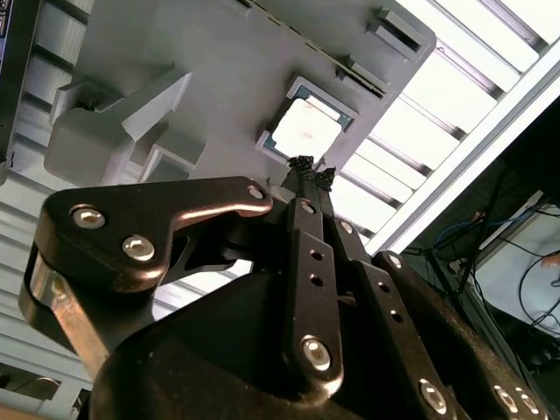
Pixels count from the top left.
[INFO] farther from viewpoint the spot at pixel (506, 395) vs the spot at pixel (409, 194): The spot at pixel (409, 194).
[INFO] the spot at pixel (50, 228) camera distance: 7 cm.
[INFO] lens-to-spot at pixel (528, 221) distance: 116 cm.
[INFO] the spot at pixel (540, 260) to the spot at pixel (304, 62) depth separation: 100 cm.
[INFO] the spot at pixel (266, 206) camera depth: 11 cm.
